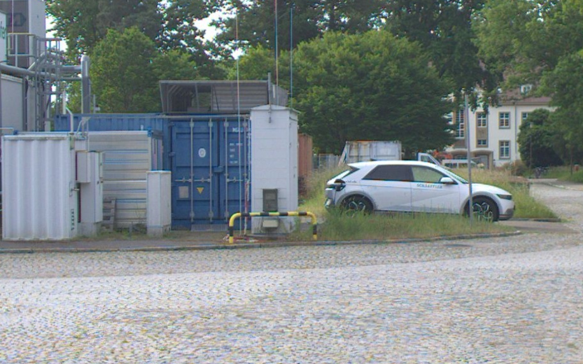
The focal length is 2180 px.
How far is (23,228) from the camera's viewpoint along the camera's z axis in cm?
4249

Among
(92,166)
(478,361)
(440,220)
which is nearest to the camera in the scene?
(478,361)

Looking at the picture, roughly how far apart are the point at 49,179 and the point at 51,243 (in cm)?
143

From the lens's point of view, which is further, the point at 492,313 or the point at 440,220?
the point at 440,220

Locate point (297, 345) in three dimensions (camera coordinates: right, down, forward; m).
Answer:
(0.06, 1.44, 19.33)

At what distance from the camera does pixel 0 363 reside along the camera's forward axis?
16.8 metres

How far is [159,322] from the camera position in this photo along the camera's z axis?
21432 millimetres

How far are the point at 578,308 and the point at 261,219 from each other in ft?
78.6

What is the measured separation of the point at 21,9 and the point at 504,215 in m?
12.8

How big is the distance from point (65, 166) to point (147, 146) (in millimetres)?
3931

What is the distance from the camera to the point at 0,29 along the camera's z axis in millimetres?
46200

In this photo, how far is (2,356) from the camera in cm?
1743

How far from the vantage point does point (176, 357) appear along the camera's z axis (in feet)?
58.3

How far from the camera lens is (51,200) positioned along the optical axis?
42574 mm

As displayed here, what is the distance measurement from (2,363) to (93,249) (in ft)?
79.6

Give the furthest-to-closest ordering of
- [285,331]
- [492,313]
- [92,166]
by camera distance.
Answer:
[92,166] → [492,313] → [285,331]

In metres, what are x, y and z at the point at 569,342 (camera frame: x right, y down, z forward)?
(2.59, 1.49, 20.29)

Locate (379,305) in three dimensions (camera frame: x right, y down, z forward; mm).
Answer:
(1007, 1397, 24859)

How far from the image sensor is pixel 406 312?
23.6m

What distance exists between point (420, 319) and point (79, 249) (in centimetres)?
1901

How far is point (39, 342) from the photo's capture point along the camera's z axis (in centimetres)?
1886

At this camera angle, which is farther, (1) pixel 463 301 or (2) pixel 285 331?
(1) pixel 463 301
